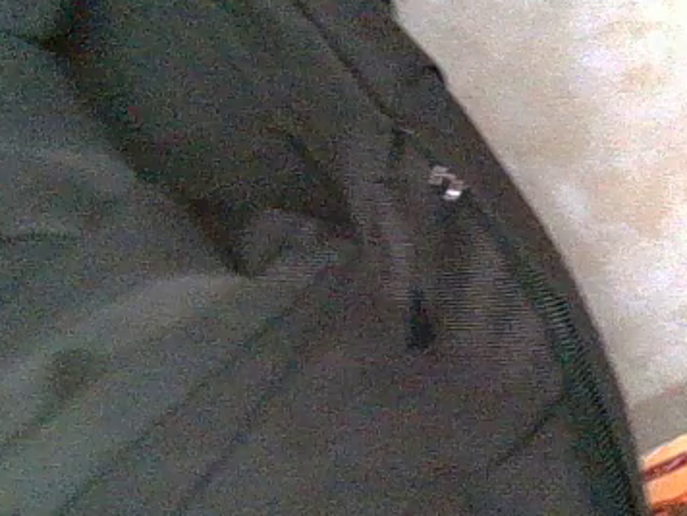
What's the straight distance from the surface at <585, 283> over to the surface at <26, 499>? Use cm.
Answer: Around 21.1 centimeters, point to point.
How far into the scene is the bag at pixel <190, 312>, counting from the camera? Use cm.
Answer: Close to 24.0 centimeters.
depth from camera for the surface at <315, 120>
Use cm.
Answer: Approximately 24.0 centimeters.
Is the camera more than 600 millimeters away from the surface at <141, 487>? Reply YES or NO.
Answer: NO
